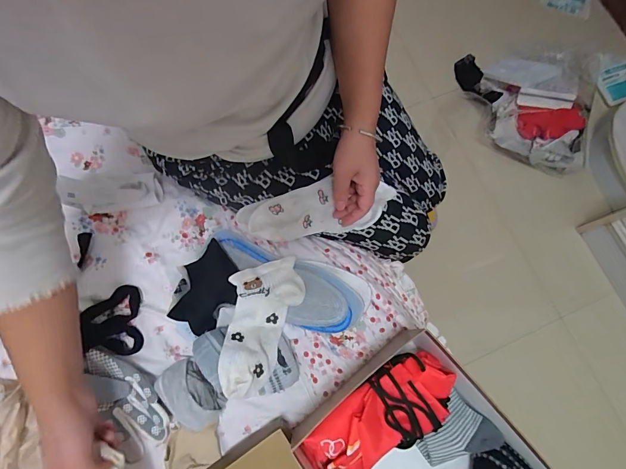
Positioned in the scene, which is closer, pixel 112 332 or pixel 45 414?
pixel 45 414

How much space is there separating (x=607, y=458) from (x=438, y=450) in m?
0.906

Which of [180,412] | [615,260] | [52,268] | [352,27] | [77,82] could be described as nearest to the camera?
[77,82]

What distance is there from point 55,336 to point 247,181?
291 mm

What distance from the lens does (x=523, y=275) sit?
1.089 metres

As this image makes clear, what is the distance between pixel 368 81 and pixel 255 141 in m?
0.150

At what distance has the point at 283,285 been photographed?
0.508 m

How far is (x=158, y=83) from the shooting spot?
0.255 meters

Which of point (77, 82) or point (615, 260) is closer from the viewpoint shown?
point (77, 82)

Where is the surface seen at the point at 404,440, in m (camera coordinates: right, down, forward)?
(0.119, 0.269, 0.459)

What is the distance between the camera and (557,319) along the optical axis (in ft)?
3.382

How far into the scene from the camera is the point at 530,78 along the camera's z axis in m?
1.121

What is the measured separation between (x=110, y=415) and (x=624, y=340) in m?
1.369

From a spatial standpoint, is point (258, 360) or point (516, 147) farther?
point (516, 147)

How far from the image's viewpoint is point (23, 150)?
0.889 feet

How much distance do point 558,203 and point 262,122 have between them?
48.74 inches

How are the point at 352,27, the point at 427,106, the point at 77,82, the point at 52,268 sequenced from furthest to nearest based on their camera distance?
the point at 427,106 > the point at 352,27 > the point at 52,268 > the point at 77,82

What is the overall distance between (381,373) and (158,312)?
1.066 feet

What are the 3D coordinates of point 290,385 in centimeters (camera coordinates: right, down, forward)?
(-3.1, 20.7, 48.2)

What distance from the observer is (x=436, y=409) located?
0.437m

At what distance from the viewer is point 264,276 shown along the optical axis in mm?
505

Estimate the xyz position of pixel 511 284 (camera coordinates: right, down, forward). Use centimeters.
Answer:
(63.5, 16.0, 112.7)

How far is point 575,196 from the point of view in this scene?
3.876 feet
